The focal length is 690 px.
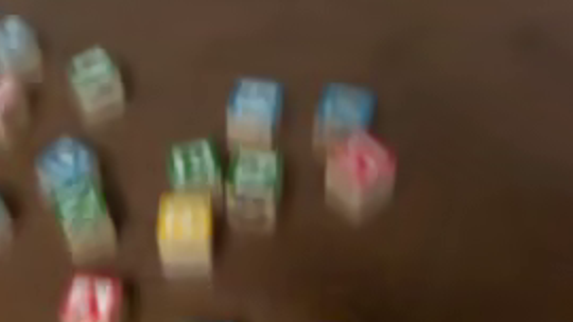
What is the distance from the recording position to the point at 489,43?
529 millimetres

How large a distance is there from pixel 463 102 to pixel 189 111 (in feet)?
0.599

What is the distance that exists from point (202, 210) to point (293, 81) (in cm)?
14.6

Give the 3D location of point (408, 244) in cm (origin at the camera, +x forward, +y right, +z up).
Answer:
(42.7, 6.9, -5.0)

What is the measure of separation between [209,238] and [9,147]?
0.179 m

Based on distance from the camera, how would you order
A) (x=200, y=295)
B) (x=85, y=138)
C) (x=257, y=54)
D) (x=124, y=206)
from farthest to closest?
1. (x=257, y=54)
2. (x=85, y=138)
3. (x=124, y=206)
4. (x=200, y=295)

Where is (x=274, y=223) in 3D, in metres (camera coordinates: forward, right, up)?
(0.434, -0.009, -0.039)

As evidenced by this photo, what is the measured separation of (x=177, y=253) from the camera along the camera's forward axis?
39.7 cm

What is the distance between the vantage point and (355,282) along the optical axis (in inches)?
16.18

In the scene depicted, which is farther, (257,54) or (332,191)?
(257,54)

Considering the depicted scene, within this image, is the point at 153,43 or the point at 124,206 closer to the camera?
the point at 124,206

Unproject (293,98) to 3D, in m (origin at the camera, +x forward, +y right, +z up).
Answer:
(0.497, 0.003, 0.043)

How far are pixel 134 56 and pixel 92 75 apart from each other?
63 millimetres

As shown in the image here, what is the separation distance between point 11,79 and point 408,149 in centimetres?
27.4

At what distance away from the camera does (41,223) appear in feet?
1.406

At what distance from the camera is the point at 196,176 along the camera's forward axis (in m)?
0.417

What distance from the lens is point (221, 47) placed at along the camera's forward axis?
1.729 ft

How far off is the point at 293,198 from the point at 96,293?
5.58 inches

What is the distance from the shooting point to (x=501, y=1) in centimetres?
55.7

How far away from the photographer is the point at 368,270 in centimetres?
41.6

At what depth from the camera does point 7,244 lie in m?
0.417

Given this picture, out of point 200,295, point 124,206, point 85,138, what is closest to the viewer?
point 200,295

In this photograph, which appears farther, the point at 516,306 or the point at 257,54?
the point at 257,54
